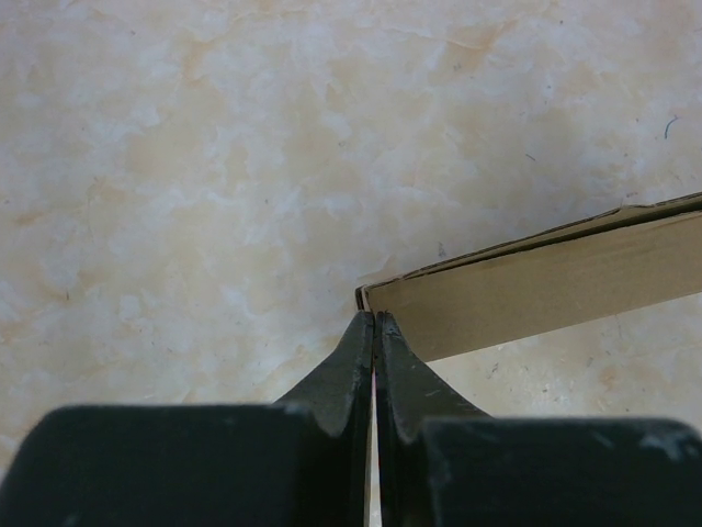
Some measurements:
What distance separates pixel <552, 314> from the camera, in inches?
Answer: I'd estimate 6.8 in.
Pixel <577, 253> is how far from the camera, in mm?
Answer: About 170 mm from the camera.
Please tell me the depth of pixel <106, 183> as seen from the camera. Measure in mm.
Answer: Depth: 320 mm.
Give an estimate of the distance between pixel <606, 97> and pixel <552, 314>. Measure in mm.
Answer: ~230 mm
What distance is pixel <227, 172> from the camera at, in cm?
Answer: Roughly 31.9 cm.
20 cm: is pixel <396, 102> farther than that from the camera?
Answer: yep
